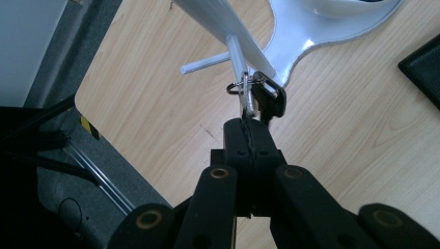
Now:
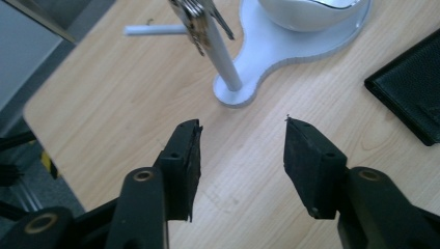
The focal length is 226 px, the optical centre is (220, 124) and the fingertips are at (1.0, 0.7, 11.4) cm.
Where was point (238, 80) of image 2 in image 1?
[270, 69]
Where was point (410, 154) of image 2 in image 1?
[435, 132]
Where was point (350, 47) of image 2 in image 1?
[386, 24]
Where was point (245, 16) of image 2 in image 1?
[275, 0]
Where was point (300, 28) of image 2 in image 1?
[333, 15]
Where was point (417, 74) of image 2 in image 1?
out of view
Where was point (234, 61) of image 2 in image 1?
[264, 50]
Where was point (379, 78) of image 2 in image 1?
[413, 62]
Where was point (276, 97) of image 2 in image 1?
[308, 81]
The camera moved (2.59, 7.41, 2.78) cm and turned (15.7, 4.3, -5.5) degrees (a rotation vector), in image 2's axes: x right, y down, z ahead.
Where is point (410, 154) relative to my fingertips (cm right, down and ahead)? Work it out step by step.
Match in image 1: (435, 132)
Lens distortion: small
Without the rotation = (435, 132) rotated by (-15.7, -4.3, 5.5) degrees = (412, 214)
Shift in y = 214 - 154 = 60 px
Pixels from centre = 214 - 124 = 90 px
Depth = (focal length * move down - pixels from centre * move ahead) / shift = (226 * 7.41 - 90 * 2.78) / 60 = (1674.66 - 250.2) / 60 = 1424.46 / 60 = 23.7 cm
Right of the camera ~ 20.2 cm
Down from the camera ~ 3.2 cm
From the fingertips = (right, down, depth) - fingertips = (20.2, 3.2, 23.7) - (1.0, 0.7, 11.4) = (19.2, 2.5, 12.3) cm
Is that point where the fingertips would close? no
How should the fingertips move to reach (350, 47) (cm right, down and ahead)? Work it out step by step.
Match in image 1: (386, 24)
Lens distortion: small
Without the rotation = (386, 24) rotated by (-15.7, -4.3, 5.5) degrees = (356, 108)
Shift in y = 108 - 47 = 61 px
Pixels from centre = 108 - 124 = -16 px
Depth = (focal length * move down - pixels from centre * move ahead) / shift = (226 * 7.41 - (-16) * 2.78) / 61 = (1674.66 - (-44.48)) / 61 = 1719.14 / 61 = 28.2 cm
Right of the camera ~ 16.4 cm
Down from the camera ~ -9.8 cm
From the fingertips = (right, down, depth) - fingertips = (16.4, -9.8, 28.2) - (1.0, 0.7, 11.4) = (15.4, -10.5, 16.8) cm
Is that point where the fingertips would close? no
